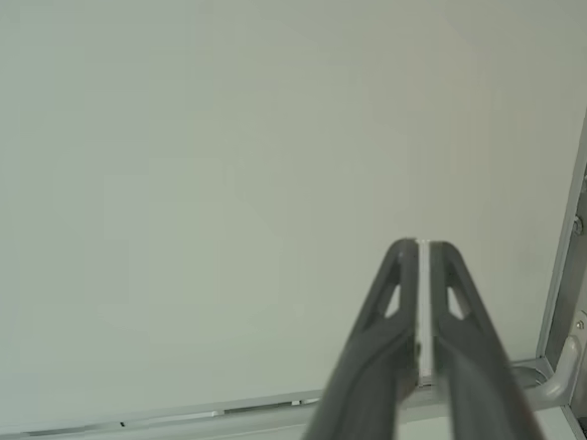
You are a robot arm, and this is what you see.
Question: Does point x=493, y=275 or point x=546, y=56 sit farther from the camera? Reply in plain English.
Answer: I think point x=493, y=275.

Question: What distance separates point x=176, y=187 from point x=132, y=337? Reply in plain English.
Answer: They're about 31.9 cm apart.

Question: Any idea how far point x=493, y=275 is from point x=546, y=56? Reply in plain English.
Answer: approx 39.9 cm

Question: Estimate the true distance between point x=580, y=385 and point x=285, y=416. Reply in plain English.
Answer: I'd say 59.4 cm.

Question: what depth is point x=580, y=385 at
Reply in plain English.
Answer: Point x=580, y=385 sits about 92.1 cm away.

